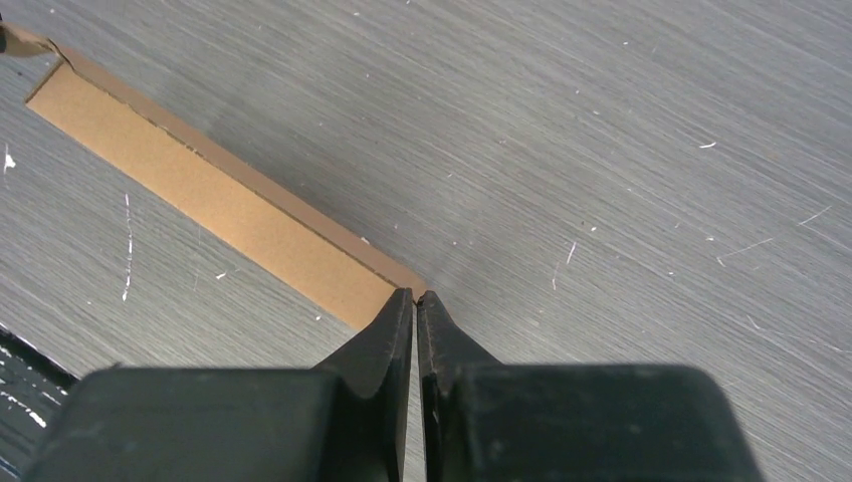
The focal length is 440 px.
From the tips of the fingers, how far is it to the cardboard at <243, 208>?
about 3.5 in
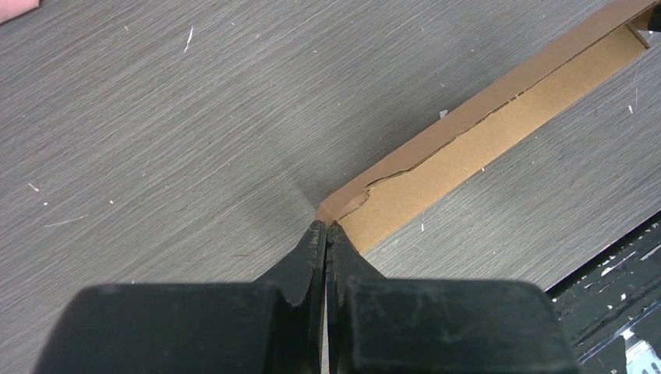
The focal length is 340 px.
From the tips of the fingers, how far is it to the cardboard at <428, 167>?
about 2.4 in
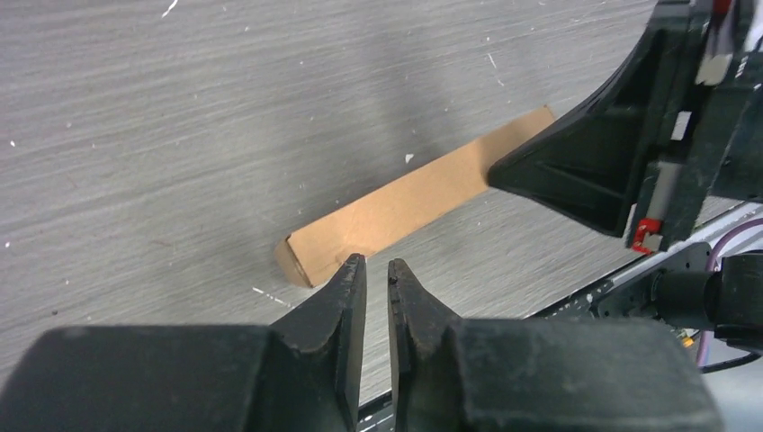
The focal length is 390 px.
From the tips of the fingers, how far is it to the cardboard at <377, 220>?
about 2.7 in
